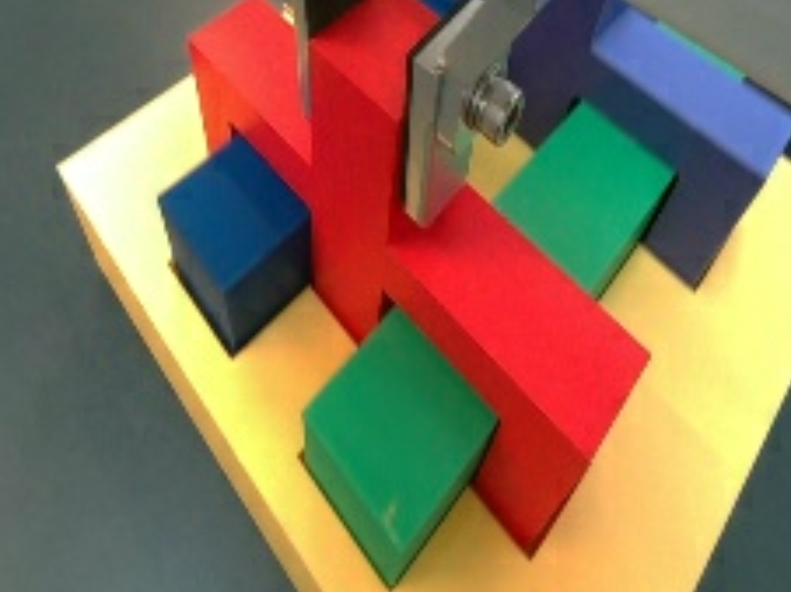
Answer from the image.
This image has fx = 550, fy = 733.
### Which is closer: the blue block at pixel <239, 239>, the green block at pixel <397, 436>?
green block

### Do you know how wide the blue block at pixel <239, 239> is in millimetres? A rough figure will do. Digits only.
44

